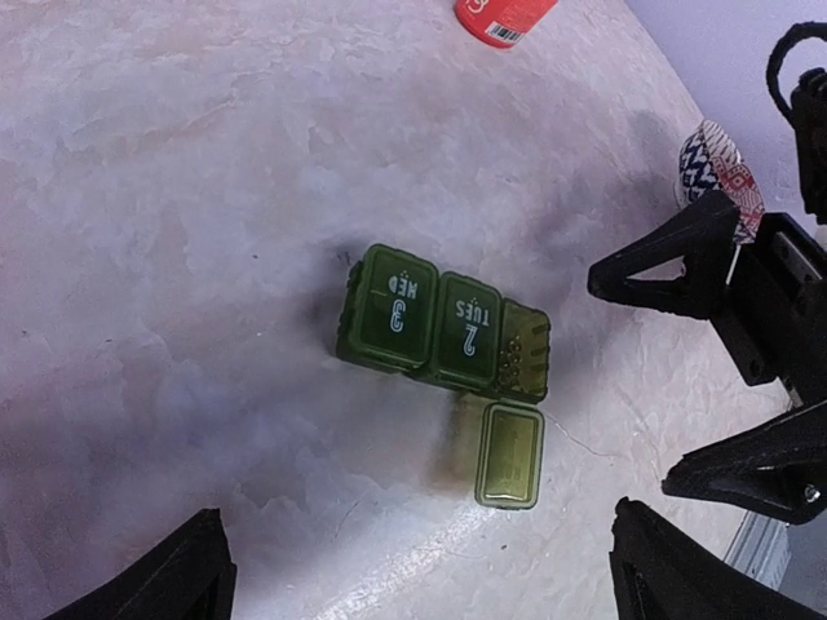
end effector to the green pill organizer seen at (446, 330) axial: 8.0 cm
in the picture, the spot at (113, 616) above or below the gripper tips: below
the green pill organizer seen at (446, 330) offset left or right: right 1.0 cm
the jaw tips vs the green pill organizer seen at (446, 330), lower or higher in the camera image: lower
